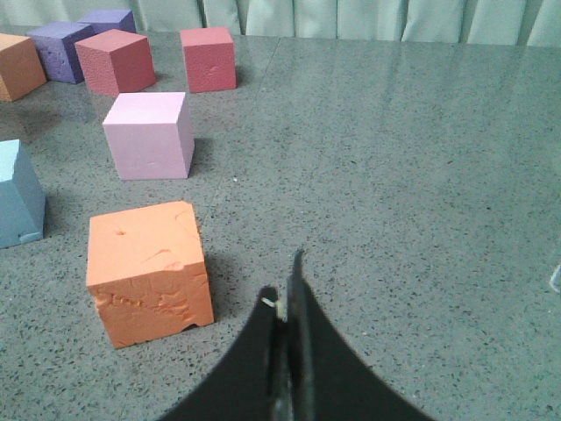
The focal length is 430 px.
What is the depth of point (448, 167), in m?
0.42
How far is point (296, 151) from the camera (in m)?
0.44
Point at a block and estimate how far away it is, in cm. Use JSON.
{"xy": [146, 281], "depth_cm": 24.1}
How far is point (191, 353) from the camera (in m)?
0.27
